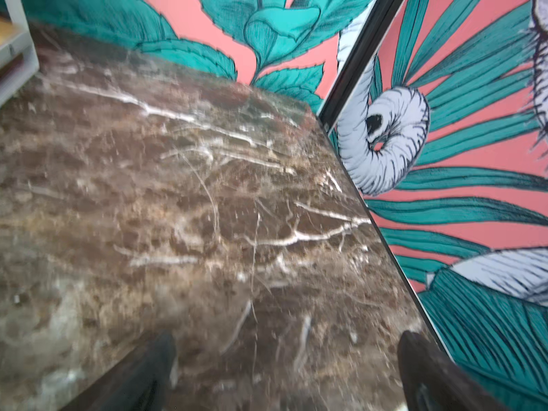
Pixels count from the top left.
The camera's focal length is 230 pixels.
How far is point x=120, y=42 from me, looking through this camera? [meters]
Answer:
Estimated at 0.370 m.
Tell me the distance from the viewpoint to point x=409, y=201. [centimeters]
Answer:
Estimated at 34.4 cm.
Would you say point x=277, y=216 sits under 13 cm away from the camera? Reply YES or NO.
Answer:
NO
